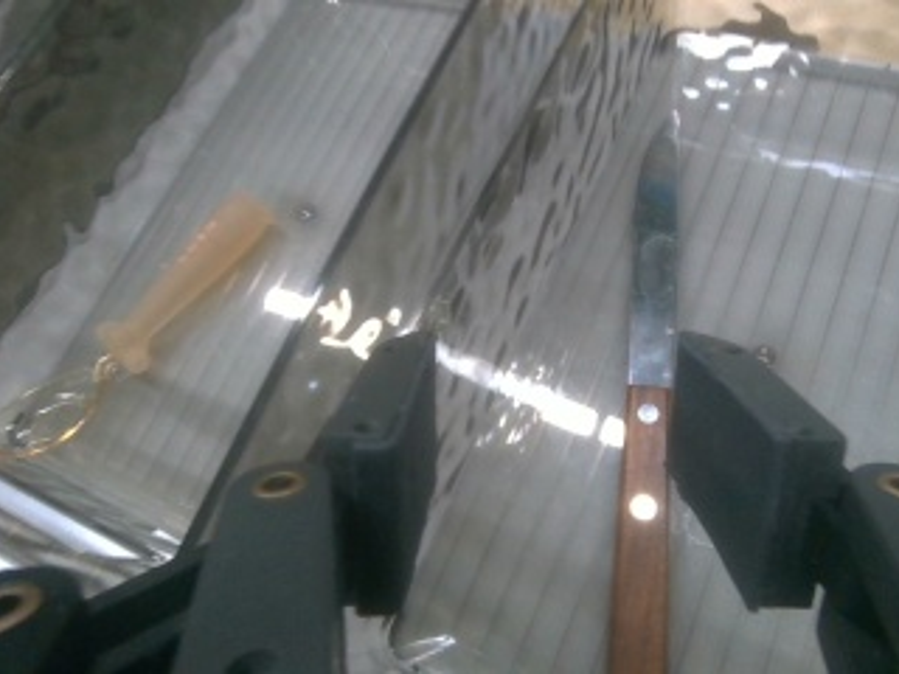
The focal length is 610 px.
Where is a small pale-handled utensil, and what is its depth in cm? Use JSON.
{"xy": [37, 422], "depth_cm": 23.3}
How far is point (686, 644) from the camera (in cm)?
16.7
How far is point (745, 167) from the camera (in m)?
0.220
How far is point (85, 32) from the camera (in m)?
0.220
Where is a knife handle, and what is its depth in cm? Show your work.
Position in the image: (639, 627)
Endpoints: (620, 530), (668, 531)
Span in the image = √((668 − 620)² + (531 − 530)²) = 48 px
Real span ≈ 1.4 cm
Distance from the camera = focal length × real span / span in the image = 610 × 1.4 / 48 = 17.8 cm
